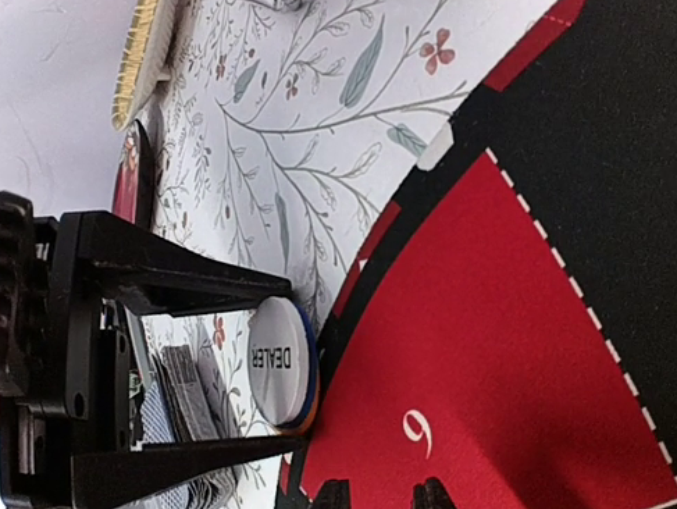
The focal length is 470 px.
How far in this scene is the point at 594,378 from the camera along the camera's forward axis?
3.25 inches

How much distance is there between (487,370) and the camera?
105 mm

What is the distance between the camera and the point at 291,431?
6.26 inches

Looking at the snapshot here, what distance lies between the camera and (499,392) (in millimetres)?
101

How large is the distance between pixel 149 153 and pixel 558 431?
15.32 inches

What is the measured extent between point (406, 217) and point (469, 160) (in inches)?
1.00

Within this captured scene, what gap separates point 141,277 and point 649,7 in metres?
0.166

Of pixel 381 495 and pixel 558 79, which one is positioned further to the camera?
pixel 381 495

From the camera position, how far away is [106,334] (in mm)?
180

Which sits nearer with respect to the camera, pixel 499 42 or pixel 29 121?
pixel 499 42

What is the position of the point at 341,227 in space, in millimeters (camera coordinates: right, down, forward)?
(1, -9, 161)

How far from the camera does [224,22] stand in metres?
0.287

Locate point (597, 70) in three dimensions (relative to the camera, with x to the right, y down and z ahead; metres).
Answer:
(0.054, -0.039, 0.084)

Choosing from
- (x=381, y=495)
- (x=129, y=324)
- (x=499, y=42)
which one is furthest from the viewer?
(x=129, y=324)

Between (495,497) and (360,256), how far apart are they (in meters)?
0.080

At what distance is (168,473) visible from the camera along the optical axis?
0.130 m

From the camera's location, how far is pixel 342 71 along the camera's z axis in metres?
0.166

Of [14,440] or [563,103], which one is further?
[14,440]

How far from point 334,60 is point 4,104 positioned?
0.510 metres

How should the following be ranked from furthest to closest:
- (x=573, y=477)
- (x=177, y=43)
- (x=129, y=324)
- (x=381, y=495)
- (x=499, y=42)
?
(x=129, y=324), (x=177, y=43), (x=381, y=495), (x=499, y=42), (x=573, y=477)

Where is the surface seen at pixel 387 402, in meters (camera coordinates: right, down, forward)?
(0.014, 0.043, 0.133)

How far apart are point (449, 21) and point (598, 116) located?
0.193ft

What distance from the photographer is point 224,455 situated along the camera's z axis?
0.141 metres
